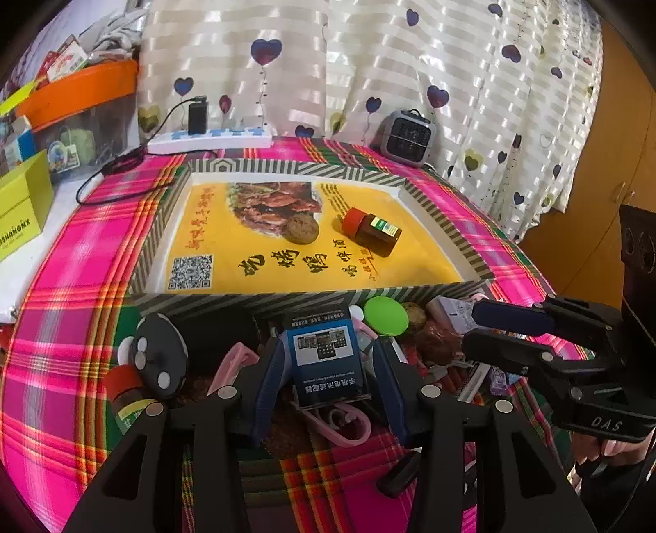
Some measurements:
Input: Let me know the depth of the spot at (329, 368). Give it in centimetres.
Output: 12.0 centimetres
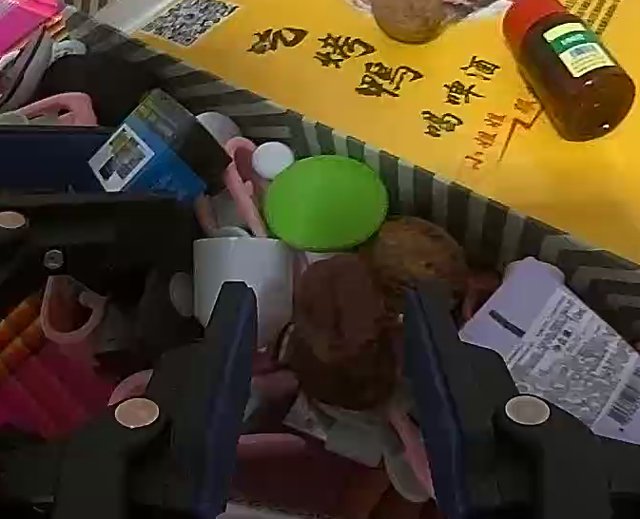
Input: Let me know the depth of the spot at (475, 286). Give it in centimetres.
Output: 15.1 centimetres
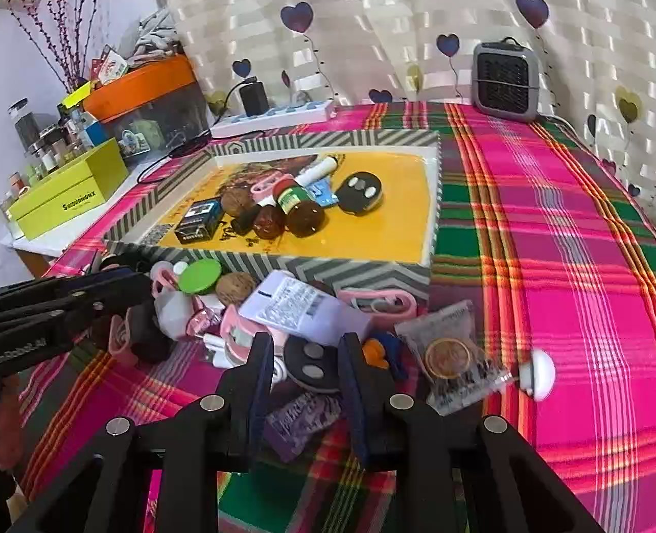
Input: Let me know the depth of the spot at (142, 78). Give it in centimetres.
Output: 46.3 centimetres
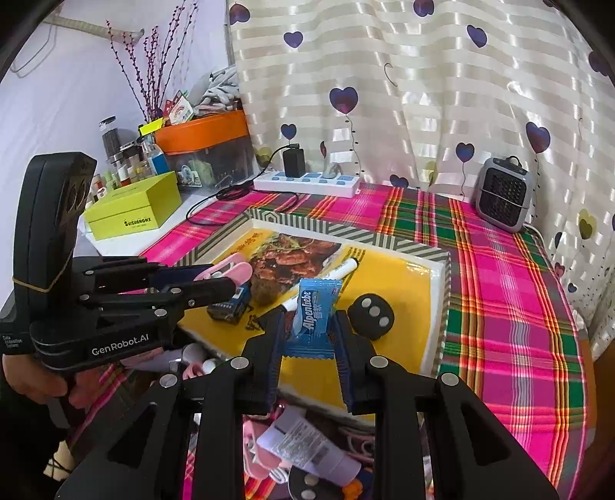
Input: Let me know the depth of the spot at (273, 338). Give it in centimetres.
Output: 9.5 centimetres
